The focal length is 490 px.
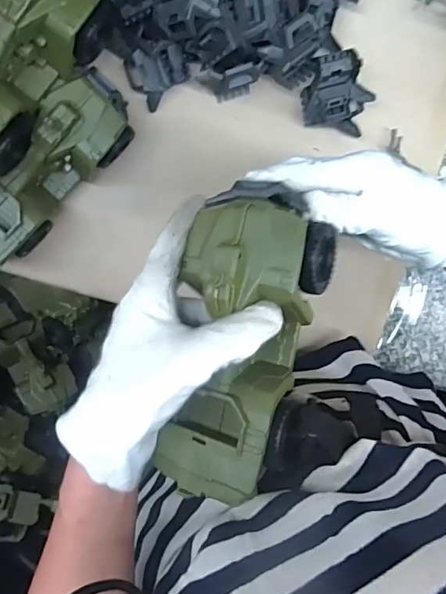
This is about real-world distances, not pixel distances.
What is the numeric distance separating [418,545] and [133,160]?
15.60 inches

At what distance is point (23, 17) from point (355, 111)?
300 mm

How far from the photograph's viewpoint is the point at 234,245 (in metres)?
0.289

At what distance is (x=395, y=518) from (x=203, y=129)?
1.228ft

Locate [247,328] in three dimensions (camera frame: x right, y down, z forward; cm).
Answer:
(1.3, 1.8, 27.8)

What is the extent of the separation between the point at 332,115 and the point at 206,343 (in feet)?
0.997

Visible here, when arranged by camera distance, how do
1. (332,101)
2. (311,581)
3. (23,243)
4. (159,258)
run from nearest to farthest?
(311,581)
(159,258)
(23,243)
(332,101)

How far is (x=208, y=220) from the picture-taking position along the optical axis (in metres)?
0.307

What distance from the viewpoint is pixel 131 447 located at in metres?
0.275

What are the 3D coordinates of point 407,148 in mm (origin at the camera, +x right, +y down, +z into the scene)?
(179, -145, 495)

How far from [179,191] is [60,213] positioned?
0.386 ft

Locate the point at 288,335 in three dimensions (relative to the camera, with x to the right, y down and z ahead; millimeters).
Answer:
(41, 25, 318)

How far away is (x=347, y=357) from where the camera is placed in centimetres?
46.3

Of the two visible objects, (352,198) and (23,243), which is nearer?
(352,198)

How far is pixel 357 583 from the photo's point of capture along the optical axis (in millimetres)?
209

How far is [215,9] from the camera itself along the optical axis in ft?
1.258

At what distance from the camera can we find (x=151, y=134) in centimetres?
47.5

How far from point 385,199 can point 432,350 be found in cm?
25.9

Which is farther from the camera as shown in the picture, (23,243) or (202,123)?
(202,123)

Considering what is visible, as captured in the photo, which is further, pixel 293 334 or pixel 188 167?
pixel 188 167

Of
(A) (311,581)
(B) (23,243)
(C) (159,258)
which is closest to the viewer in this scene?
(A) (311,581)

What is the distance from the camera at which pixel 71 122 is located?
39.2 centimetres

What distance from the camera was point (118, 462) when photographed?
0.273 metres
